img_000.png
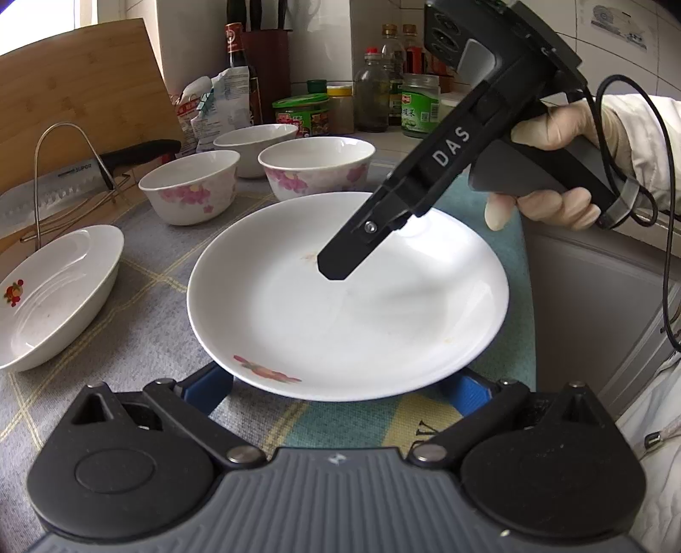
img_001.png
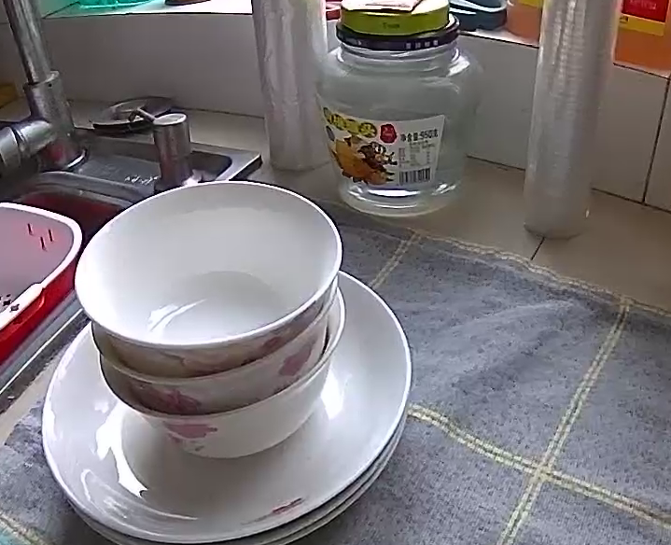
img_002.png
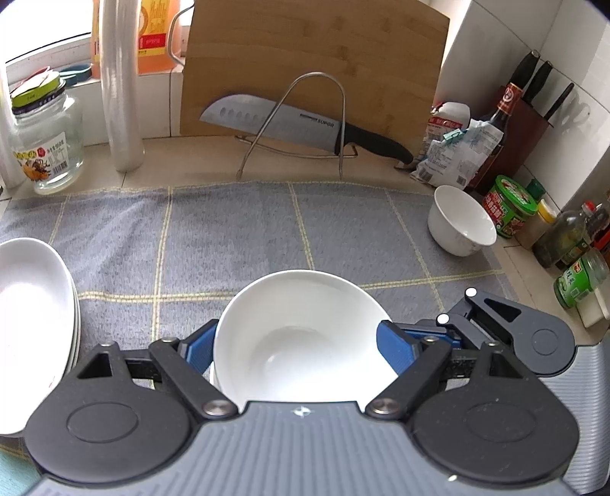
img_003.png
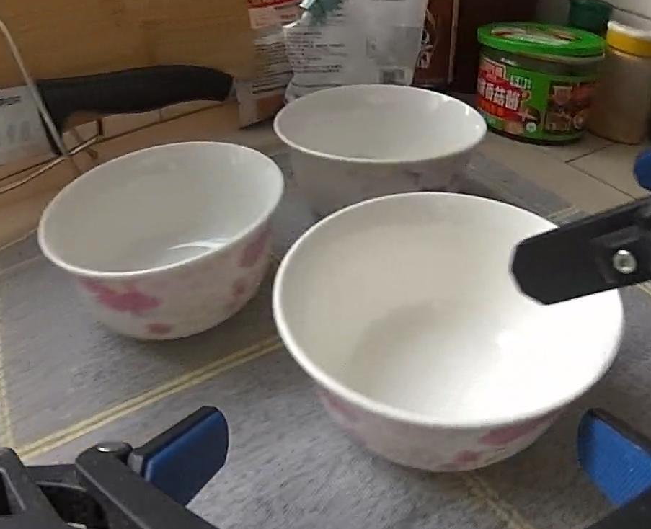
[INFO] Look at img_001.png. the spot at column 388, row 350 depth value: 340mm.
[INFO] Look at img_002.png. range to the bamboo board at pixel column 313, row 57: 287mm.
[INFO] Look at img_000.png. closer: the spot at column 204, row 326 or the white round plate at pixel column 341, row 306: The spot at column 204, row 326.
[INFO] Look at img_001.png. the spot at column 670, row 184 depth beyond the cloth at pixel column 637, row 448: 161mm.
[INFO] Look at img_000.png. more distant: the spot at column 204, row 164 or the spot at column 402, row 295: The spot at column 204, row 164.
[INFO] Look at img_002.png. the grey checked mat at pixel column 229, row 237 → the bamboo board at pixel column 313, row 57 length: 240mm.
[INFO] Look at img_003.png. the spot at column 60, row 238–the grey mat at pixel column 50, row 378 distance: 61mm.
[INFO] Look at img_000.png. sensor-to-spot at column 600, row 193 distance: 144mm.
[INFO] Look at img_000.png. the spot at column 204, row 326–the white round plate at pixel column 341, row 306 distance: 81mm.
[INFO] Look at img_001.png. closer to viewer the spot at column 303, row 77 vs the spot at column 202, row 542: The spot at column 202, row 542.
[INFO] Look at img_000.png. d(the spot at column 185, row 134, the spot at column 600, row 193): 546mm.
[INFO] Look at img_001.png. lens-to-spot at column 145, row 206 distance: 312mm.
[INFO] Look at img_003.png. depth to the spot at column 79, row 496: 89mm.
